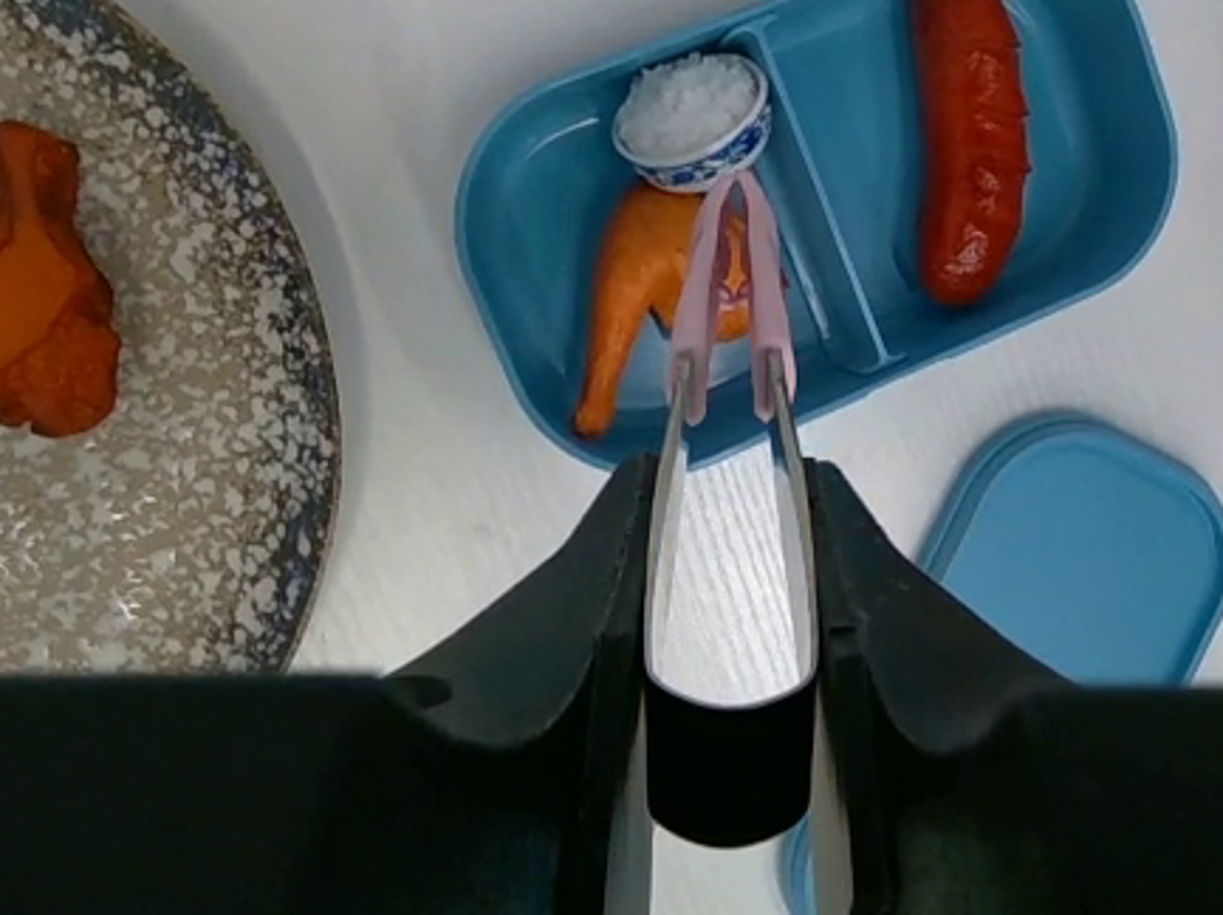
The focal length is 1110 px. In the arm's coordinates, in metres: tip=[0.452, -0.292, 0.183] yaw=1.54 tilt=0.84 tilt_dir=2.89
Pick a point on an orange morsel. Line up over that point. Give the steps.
Orange morsel: at (21, 331)
Spot straight below the gripper: (618, 388)
Offset right in the image ~ -0.137 m
Offset up in the image ~ 0.015 m
Image right, in the arm's axes = (cos(yaw), sin(yaw)) = (cos(1.54), sin(1.54)) = (0.031, 1.000)
Image up, in the arm's axes = (-sin(yaw), cos(yaw)) = (-1.000, 0.031)
Move = offset right * image right + offset up * image up = -0.137 * (0.031, 1.000) + 0.015 * (-1.000, 0.031) = (-0.019, -0.137) m
Goal = tip + move = (0.452, -0.292) + (-0.019, -0.137) = (0.433, -0.429) m
Length of the move = sqrt((-0.019)**2 + (-0.137)**2) = 0.138 m
Already lined up (within 0.02 m)? 0.138 >= 0.02, so no
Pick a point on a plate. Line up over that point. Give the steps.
Plate: at (540, 190)
Spot straight below the gripper: (618, 388)
Offset right in the image ~ -0.019 m
Offset up in the image ~ 0.052 m
Image right, in the arm's axes = (cos(yaw), sin(yaw)) = (cos(1.54), sin(1.54)) = (0.031, 1.000)
Image up, in the arm's axes = (-sin(yaw), cos(yaw)) = (-1.000, 0.031)
Move = offset right * image right + offset up * image up = -0.019 * (0.031, 1.000) + 0.052 * (-1.000, 0.031) = (-0.053, -0.017) m
Goal = tip + move = (0.452, -0.292) + (-0.053, -0.017) = (0.399, -0.309) m
Length of the move = sqrt((-0.053)**2 + (-0.017)**2) = 0.056 m
Already lined up (within 0.02 m)? 0.056 >= 0.02, so no
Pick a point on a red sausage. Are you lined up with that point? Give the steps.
Red sausage: at (967, 49)
Spot straight below the gripper: (618, 388)
Offset right in the image ~ 0.092 m
Offset up in the image ~ 0.091 m
Image right, in the arm's axes = (cos(yaw), sin(yaw)) = (cos(1.54), sin(1.54)) = (0.031, 1.000)
Image up, in the arm's axes = (-sin(yaw), cos(yaw)) = (-1.000, 0.031)
Move = offset right * image right + offset up * image up = 0.092 * (0.031, 1.000) + 0.091 * (-1.000, 0.031) = (-0.088, 0.095) m
Goal = tip + move = (0.452, -0.292) + (-0.088, 0.095) = (0.364, -0.197) m
Length of the move = sqrt((-0.088)**2 + 0.095**2) = 0.129 m
Lined up (within 0.02 m)? 0.129 >= 0.02, so no
